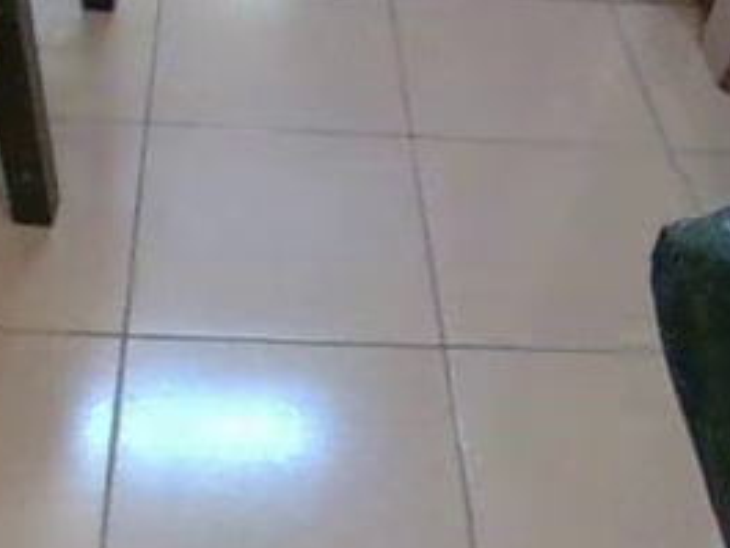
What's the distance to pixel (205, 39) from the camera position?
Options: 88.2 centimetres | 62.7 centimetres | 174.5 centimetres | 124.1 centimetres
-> 124.1 centimetres
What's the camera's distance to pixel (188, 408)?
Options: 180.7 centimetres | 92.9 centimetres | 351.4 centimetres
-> 92.9 centimetres
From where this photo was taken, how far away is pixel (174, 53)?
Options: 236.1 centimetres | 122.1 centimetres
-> 122.1 centimetres
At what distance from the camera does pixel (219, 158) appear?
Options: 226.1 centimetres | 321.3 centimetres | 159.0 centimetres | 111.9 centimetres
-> 111.9 centimetres
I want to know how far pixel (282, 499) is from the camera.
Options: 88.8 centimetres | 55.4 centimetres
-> 88.8 centimetres
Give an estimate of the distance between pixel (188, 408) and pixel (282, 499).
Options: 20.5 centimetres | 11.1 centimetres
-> 11.1 centimetres
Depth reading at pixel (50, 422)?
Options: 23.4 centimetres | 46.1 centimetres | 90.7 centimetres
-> 90.7 centimetres
